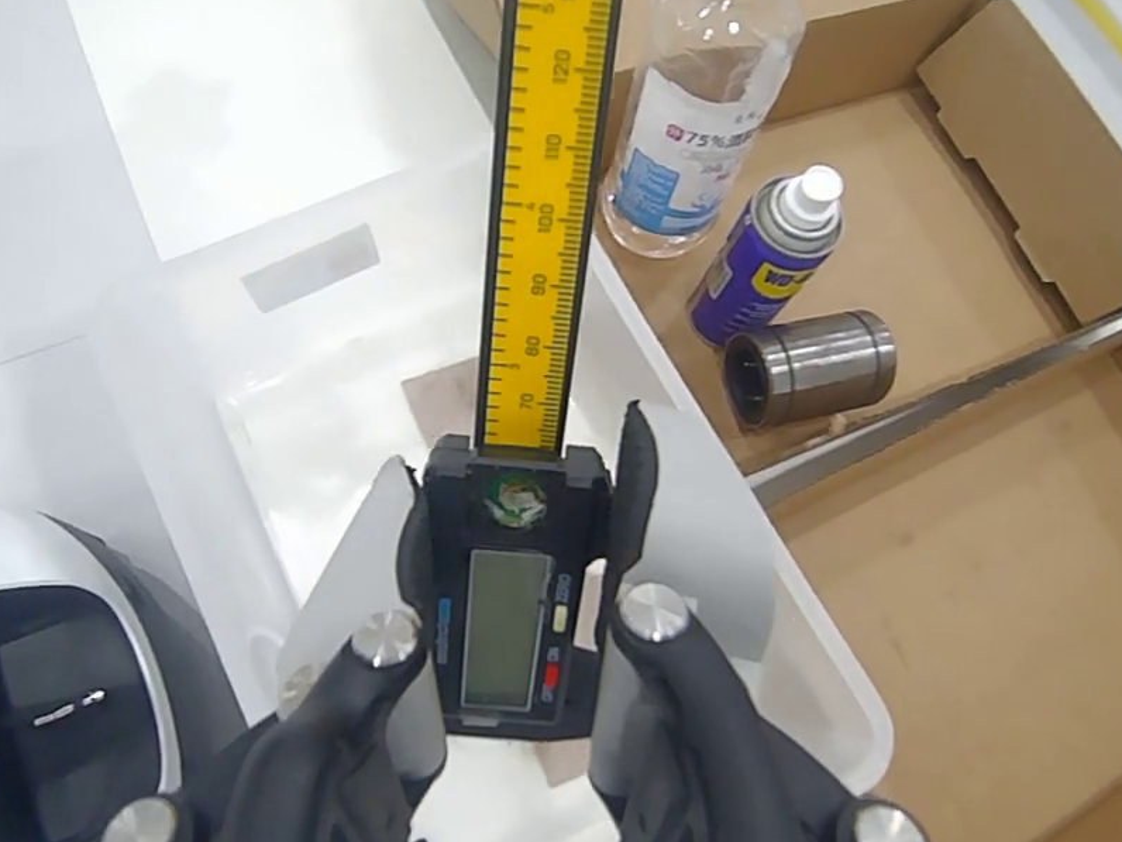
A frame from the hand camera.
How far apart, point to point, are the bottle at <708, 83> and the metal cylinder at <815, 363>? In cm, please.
Roughly 14 cm
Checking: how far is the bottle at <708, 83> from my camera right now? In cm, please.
Roughly 28 cm
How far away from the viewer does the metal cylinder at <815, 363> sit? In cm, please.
Roughly 33 cm
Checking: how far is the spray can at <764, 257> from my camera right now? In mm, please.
Roughly 302 mm
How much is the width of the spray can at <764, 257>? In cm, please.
Roughly 4 cm
